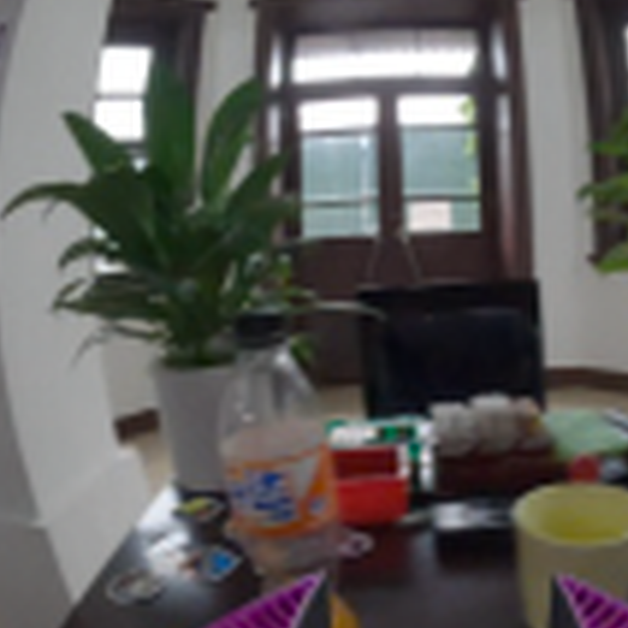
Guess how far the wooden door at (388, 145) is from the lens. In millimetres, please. 3718
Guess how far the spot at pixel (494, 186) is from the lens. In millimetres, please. 3529
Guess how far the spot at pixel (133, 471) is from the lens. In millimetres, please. 1638
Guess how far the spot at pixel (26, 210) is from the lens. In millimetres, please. 1204
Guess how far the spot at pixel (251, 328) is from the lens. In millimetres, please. 336
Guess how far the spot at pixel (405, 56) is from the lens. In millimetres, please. 3611
